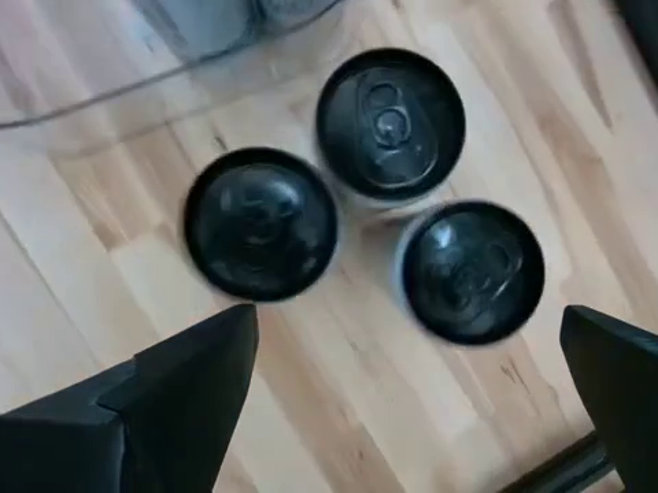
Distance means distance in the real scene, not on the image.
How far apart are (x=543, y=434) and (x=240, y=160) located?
0.999 ft

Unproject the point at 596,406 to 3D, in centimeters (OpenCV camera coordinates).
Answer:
(5.6, 3.3, 8.6)

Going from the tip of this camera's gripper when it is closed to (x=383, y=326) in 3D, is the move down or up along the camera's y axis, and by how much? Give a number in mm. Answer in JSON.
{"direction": "down", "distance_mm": 39}

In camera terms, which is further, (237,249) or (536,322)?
(536,322)

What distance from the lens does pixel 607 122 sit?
0.32 metres

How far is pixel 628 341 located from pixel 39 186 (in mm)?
348

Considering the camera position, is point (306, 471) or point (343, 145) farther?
point (306, 471)

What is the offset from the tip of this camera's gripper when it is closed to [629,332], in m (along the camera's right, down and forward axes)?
(0.039, -0.002, -0.025)

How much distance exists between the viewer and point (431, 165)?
0.533 feet

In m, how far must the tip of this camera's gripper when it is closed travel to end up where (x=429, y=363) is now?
0.23

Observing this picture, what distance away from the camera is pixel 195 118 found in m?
0.32

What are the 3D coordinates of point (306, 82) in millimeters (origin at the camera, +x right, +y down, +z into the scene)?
(-15, -116, 316)

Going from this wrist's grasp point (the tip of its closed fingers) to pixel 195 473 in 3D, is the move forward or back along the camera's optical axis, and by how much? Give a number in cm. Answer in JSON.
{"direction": "back", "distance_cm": 2.9}

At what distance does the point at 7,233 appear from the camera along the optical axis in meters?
0.31

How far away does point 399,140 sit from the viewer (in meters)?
0.16

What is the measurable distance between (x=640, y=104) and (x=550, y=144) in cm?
8.1

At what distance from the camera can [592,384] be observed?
8.8 centimetres

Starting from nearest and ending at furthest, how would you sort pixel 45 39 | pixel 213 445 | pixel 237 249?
pixel 213 445
pixel 237 249
pixel 45 39

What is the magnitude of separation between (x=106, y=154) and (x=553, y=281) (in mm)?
332

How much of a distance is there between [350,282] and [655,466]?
9.87 inches

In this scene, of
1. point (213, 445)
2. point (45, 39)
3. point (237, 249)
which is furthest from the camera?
point (45, 39)

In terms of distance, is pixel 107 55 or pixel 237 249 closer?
pixel 237 249

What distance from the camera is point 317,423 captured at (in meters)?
0.32

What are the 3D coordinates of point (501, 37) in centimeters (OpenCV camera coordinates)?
(12.8, -15.5, 31.8)

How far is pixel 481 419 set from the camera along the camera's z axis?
1.049ft

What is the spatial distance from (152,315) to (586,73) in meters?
0.36

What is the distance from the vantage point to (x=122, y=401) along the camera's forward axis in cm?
6.3
